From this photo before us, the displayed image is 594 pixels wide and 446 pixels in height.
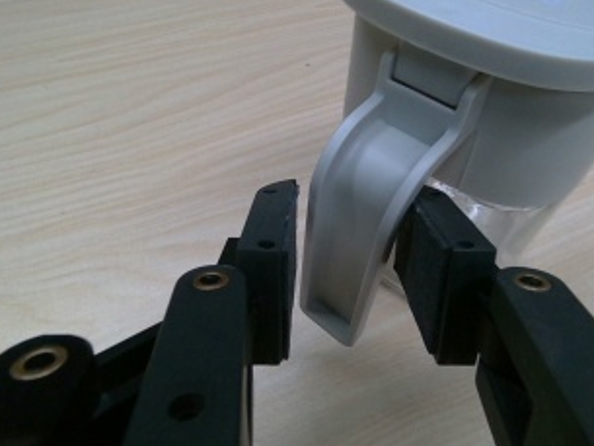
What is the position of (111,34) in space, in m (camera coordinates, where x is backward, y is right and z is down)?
(-0.289, -0.124, -0.127)

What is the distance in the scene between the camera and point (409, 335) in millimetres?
160

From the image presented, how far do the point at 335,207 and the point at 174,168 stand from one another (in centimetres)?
13.2

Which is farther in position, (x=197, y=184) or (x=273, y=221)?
(x=197, y=184)

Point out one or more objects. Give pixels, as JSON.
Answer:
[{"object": "lid", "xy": [532, 22]}]

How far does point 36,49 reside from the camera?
278 millimetres

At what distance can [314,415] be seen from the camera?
144mm

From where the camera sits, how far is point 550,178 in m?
0.116

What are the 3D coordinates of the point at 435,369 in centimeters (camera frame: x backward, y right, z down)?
(-15.2, 5.1, 5.3)

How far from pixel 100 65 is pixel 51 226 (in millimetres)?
125

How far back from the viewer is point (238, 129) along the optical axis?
0.230 meters

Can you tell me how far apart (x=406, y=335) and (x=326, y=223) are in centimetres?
7.7

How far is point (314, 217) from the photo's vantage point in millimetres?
105

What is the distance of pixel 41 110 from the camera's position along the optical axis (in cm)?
24.1

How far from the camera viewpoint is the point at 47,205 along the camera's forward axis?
20.0 centimetres

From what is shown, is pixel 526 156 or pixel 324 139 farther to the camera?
pixel 324 139

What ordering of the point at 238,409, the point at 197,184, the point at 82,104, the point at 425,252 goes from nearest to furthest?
the point at 238,409, the point at 425,252, the point at 197,184, the point at 82,104

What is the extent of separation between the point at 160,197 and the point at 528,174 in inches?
6.20
